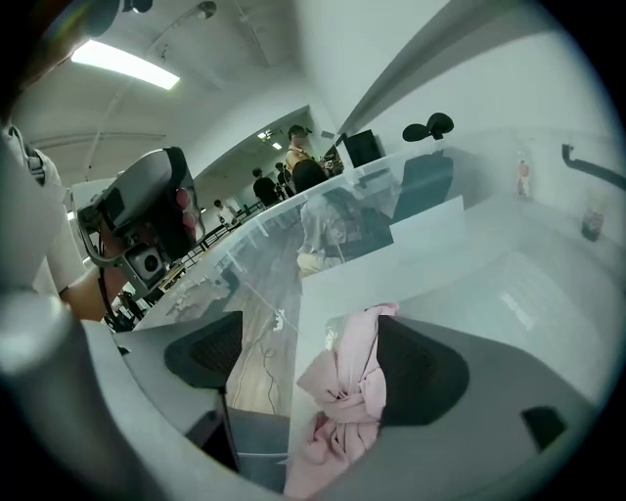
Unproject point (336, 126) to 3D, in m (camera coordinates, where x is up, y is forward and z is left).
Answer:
(1.736, 1.797, -0.410)

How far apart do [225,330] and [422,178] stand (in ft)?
1.016

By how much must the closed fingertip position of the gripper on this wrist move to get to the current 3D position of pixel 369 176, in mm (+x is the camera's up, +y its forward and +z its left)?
(163, 107, -103)

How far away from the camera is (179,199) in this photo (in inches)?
4.09

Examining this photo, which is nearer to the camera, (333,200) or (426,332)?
(426,332)

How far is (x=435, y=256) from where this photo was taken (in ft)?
0.814

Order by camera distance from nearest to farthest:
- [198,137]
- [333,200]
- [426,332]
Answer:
[426,332] < [333,200] < [198,137]

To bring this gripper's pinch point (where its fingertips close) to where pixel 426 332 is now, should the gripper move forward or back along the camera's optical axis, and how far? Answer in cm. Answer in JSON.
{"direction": "back", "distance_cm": 5.5}

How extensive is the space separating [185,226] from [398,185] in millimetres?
297

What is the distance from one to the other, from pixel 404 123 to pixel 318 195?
47.64 inches

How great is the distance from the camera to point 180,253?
5.14 inches

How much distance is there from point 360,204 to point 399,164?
92 millimetres

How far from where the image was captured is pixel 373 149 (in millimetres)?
1273

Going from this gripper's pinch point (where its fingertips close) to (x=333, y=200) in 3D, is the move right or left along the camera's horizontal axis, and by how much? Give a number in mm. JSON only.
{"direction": "right", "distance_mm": 48}

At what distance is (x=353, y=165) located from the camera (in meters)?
1.085

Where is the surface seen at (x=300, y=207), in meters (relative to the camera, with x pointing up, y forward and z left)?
(0.067, 0.257, 0.014)

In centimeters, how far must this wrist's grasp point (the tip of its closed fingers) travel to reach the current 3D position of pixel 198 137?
343.2

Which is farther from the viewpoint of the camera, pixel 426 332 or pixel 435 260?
pixel 435 260

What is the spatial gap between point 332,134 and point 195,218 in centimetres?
269.0

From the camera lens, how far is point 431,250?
0.251m

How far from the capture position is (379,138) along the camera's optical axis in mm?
1236

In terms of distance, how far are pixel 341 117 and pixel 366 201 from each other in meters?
1.944

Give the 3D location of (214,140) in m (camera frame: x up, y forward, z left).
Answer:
(1.883, 2.045, 1.678)

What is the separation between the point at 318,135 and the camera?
248.9cm

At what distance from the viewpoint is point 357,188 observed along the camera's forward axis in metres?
0.228

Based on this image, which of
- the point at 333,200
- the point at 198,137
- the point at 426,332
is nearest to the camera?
the point at 426,332
